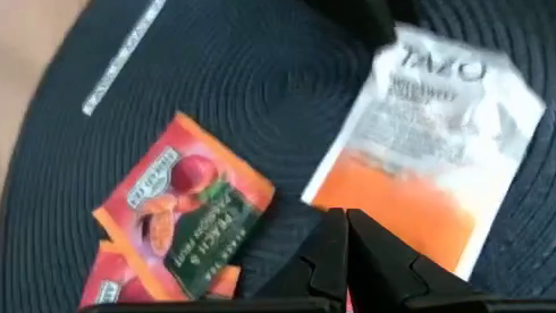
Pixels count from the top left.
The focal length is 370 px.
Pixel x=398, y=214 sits 0.12 m from the camera.
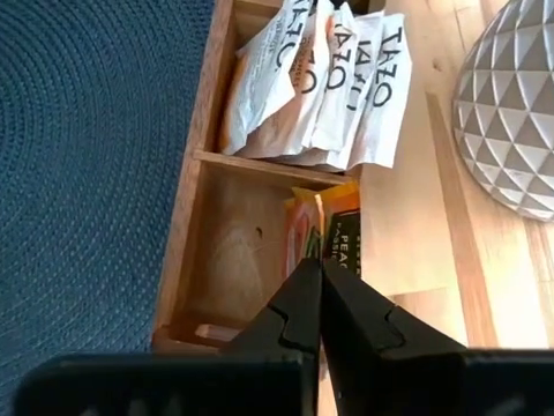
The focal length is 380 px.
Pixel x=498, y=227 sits 0.21 m from the camera.
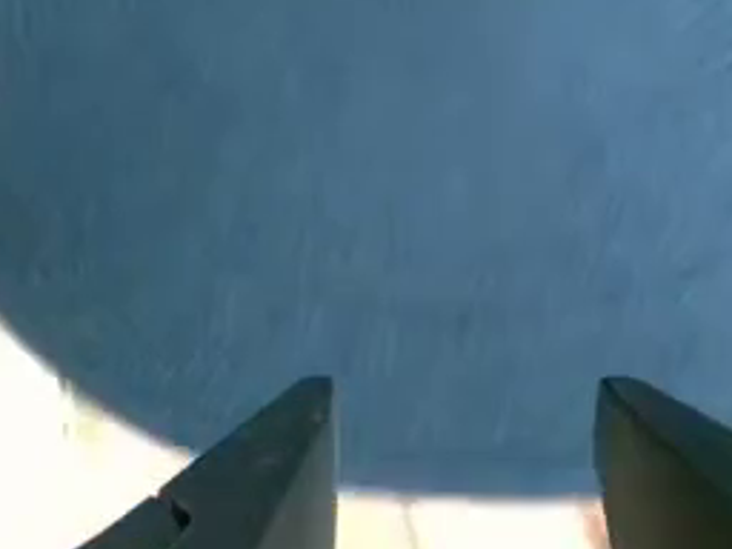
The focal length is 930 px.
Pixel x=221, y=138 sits 0.25 m from the camera.
